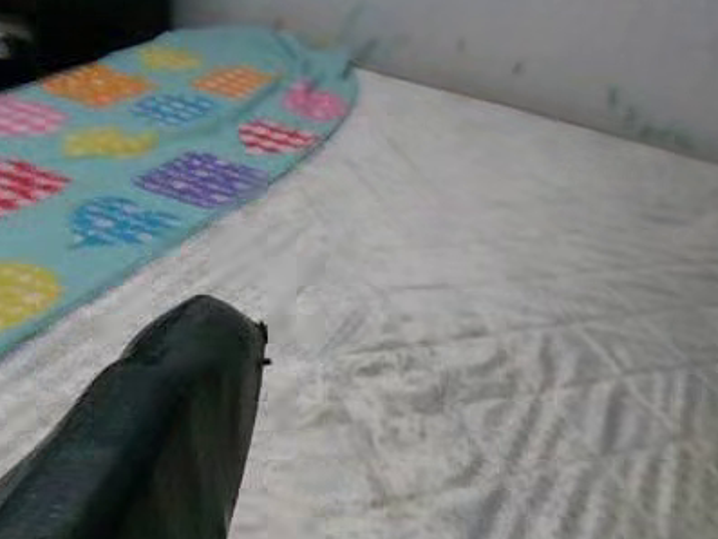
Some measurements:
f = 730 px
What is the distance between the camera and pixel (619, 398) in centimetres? 67.8 centimetres
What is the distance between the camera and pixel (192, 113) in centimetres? 115.2 centimetres
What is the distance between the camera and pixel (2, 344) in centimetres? 68.9 centimetres
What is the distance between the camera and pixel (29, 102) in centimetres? 112.8 centimetres
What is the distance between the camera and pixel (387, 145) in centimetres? 113.3 centimetres
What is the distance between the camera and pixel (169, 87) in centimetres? 122.1 centimetres
